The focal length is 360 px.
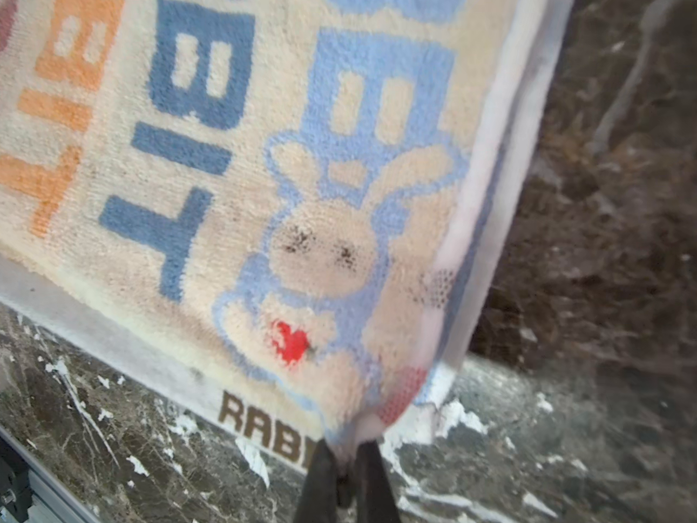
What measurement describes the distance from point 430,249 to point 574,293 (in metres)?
0.04

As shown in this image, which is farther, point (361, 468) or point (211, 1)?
point (211, 1)

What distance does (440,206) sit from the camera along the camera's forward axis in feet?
0.32

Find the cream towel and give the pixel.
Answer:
(221, 122)

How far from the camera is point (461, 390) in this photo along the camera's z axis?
0.12 metres

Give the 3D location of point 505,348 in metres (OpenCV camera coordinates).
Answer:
(0.048, 0.025, 0.113)

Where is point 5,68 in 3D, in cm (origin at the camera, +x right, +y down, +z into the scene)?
(-14.2, -7.5, 14.6)

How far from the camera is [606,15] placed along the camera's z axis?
3.25 inches

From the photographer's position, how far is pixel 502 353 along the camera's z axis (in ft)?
0.37

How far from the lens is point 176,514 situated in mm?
231

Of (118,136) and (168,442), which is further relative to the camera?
(168,442)

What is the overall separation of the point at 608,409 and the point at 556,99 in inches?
3.19

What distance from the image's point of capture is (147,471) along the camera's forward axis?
23.4cm

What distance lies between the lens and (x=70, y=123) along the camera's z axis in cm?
13.3

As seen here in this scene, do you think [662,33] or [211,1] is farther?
[211,1]

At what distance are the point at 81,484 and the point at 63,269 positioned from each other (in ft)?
0.83

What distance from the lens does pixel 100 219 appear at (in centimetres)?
12.5

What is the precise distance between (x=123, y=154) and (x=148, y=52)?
3.4 centimetres
